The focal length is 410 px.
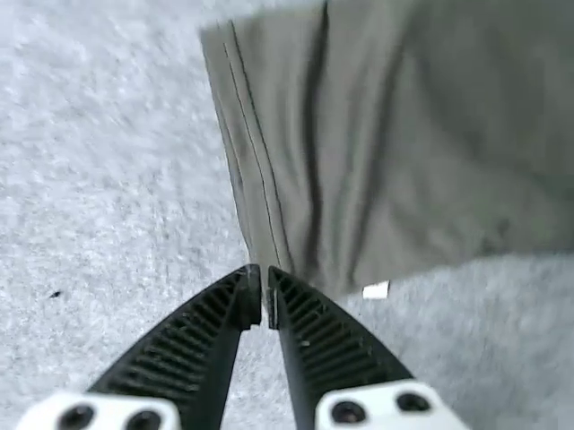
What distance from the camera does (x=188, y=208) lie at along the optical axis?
24.2cm

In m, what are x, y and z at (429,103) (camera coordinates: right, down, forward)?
(0.083, -0.058, 0.223)

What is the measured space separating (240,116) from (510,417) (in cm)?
24.1

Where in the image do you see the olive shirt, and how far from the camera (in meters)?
(404, 134), 0.227 meters

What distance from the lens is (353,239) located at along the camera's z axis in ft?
0.777

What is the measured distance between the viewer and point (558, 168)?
0.223m

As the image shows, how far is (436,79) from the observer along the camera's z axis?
22.1 centimetres

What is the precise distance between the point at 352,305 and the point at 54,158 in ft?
0.650

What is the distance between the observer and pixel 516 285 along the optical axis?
23.5 cm

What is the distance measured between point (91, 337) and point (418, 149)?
231mm

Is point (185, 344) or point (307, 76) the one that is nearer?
point (185, 344)

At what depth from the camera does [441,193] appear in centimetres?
22.9

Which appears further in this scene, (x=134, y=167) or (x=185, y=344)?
(x=134, y=167)

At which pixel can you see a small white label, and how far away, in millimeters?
(376, 288), 240 millimeters

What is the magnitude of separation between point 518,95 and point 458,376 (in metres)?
0.164

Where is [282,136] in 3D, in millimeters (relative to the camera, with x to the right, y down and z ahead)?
(3, -41, 229)

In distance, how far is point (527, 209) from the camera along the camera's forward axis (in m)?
0.228

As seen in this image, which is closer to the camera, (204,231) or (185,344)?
(185,344)

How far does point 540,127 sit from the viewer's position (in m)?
0.220
